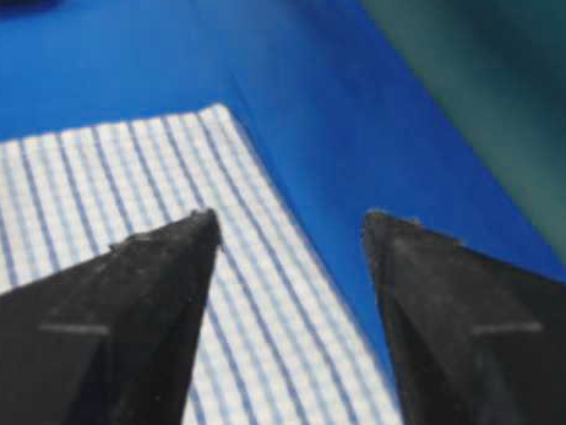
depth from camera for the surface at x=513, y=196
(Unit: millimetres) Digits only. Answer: 508
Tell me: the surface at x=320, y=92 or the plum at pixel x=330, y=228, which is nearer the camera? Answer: Not in frame
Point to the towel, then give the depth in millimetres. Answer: x=65, y=200, 453mm
